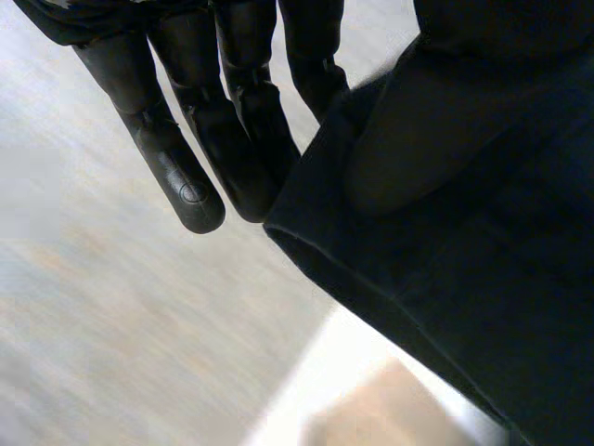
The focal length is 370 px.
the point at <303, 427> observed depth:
56.8 centimeters.
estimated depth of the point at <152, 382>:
57.4 centimeters.
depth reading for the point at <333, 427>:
42.9 centimeters.
